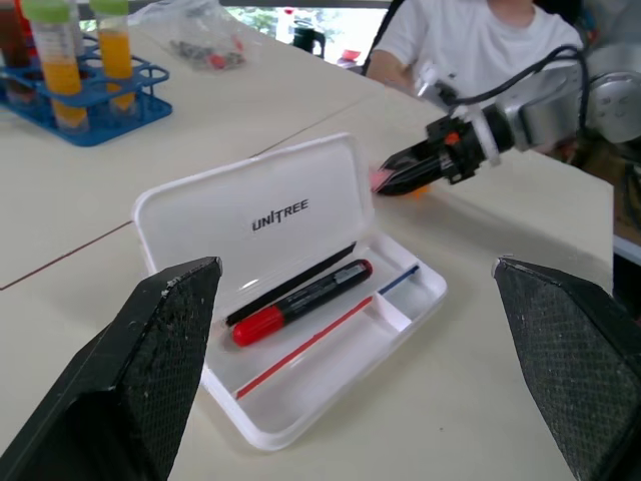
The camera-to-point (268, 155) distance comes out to 27 cm.
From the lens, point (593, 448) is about 7 cm away.
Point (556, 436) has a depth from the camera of 8 cm.
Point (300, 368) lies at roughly 26 cm from the camera.
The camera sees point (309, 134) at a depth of 50 cm.
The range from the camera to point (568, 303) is 7 cm.
